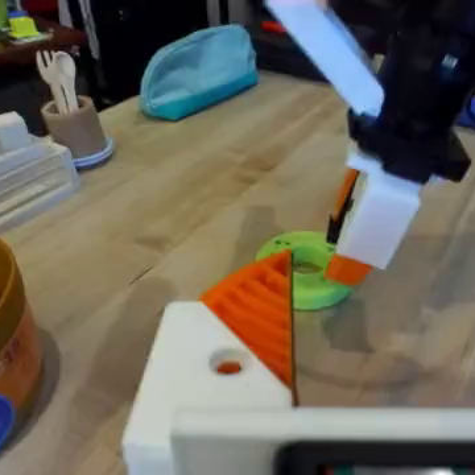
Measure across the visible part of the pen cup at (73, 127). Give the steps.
Real span ≈ 5.5 cm
Opposite edges: (52, 135), (98, 119)
Span in the image = √((98 - 52)² + (135 - 119)²) = 49 px
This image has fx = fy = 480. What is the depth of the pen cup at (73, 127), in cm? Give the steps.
Distance from the camera = focal length × real span / span in the image = 480 × 5.5 / 49 = 53.9 cm
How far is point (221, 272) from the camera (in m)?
0.436
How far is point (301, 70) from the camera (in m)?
0.834
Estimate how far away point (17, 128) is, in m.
0.505
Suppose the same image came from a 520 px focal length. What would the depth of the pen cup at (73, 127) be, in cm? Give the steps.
Distance from the camera = focal length × real span / span in the image = 520 × 5.5 / 49 = 58.4 cm
